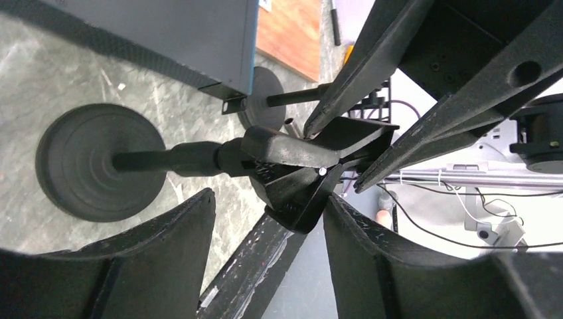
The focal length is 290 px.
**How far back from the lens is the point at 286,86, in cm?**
Approx. 51.5 cm

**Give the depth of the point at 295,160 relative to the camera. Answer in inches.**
Approx. 4.7 in

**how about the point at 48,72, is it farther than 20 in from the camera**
No

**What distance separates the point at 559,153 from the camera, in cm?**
Approx. 34.0 cm

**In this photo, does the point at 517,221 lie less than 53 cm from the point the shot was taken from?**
No

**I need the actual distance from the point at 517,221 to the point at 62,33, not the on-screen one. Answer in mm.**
Approx. 1087 mm

